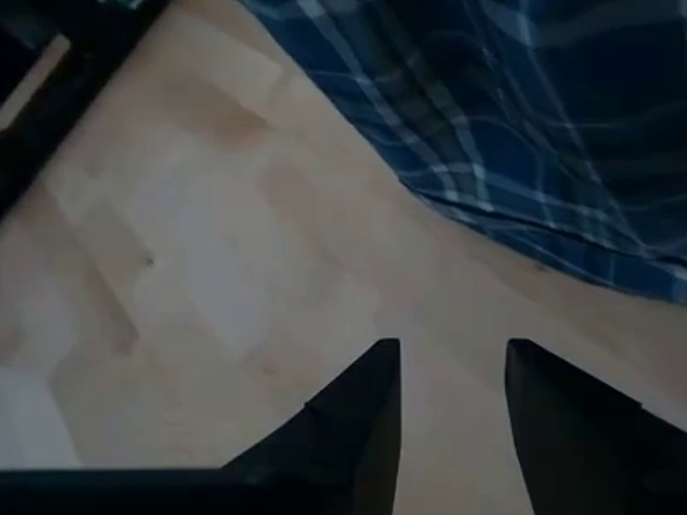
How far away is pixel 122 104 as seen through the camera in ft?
1.765

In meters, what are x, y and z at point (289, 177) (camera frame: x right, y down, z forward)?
(-0.035, -0.054, 0.367)

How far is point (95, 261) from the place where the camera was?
0.456 metres

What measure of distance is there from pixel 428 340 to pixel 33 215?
0.451 metres

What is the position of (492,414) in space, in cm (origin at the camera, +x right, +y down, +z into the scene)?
(6.8, 7.1, 23.3)

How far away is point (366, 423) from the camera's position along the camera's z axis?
6.8 centimetres

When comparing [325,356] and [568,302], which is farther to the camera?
[325,356]

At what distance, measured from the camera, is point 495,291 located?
0.832 ft

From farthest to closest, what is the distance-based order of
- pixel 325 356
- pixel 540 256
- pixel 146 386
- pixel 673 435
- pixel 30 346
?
1. pixel 30 346
2. pixel 146 386
3. pixel 325 356
4. pixel 540 256
5. pixel 673 435

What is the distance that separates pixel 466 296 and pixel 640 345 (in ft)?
0.274

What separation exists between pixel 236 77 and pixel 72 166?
0.205 m

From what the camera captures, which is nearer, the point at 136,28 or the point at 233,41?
the point at 233,41

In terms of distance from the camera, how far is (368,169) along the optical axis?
0.331 m

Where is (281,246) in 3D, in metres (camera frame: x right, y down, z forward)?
(-0.039, -0.007, 0.346)

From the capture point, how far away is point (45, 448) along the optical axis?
39.8 centimetres

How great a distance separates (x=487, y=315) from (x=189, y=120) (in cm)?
32.2

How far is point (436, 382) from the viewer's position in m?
0.253

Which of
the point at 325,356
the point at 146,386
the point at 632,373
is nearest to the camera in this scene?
the point at 632,373

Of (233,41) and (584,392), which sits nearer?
(584,392)

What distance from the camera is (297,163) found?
368mm

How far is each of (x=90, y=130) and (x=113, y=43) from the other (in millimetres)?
92

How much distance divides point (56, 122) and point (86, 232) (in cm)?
16.1

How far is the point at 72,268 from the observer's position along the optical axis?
1.545 ft
